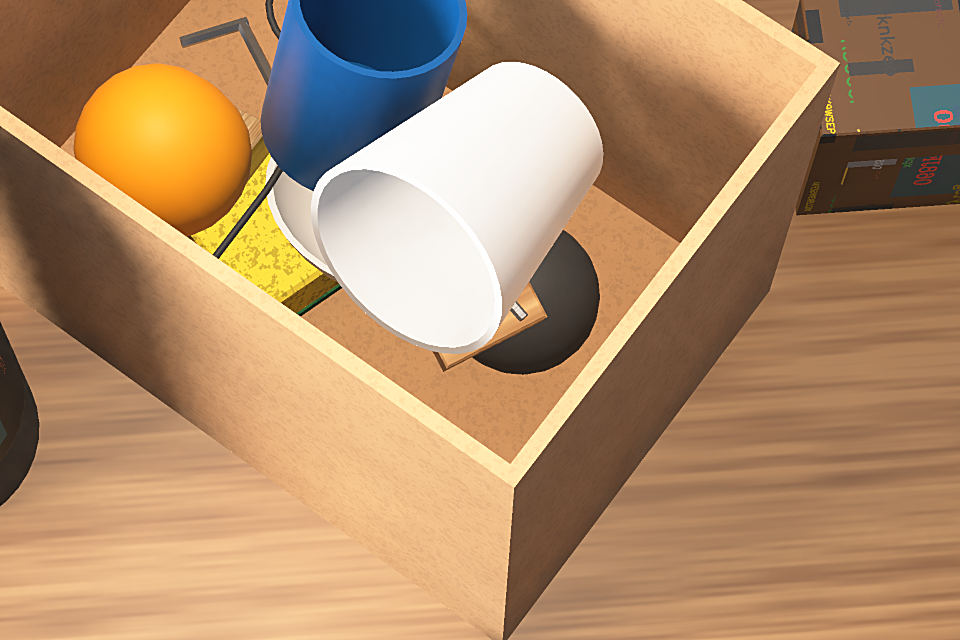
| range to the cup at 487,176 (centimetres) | 91 |
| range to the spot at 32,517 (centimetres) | 109 |
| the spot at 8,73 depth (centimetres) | 106 |
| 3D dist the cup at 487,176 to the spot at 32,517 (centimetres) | 30 |
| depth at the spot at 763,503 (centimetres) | 110 |
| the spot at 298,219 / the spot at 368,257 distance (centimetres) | 10 |
